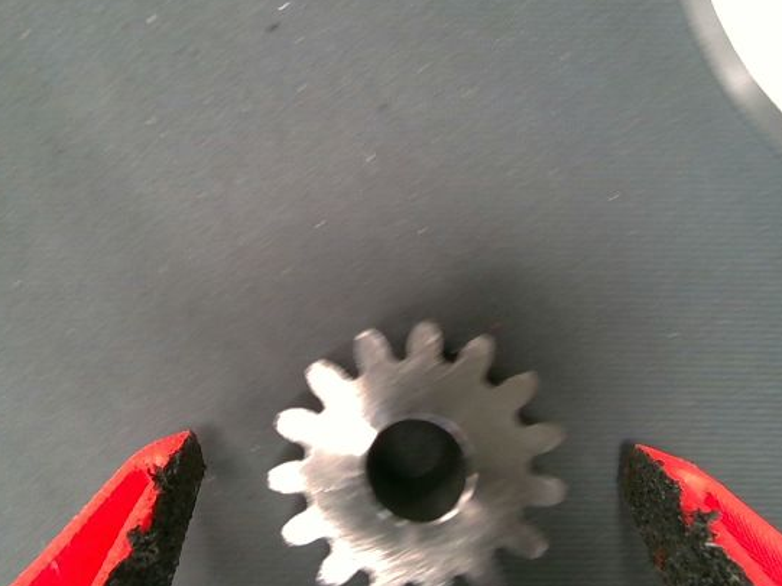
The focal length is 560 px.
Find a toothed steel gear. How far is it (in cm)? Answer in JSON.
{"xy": [418, 388], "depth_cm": 9.3}
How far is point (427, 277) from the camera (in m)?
0.104
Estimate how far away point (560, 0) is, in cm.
10.6
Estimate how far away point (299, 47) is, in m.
0.106
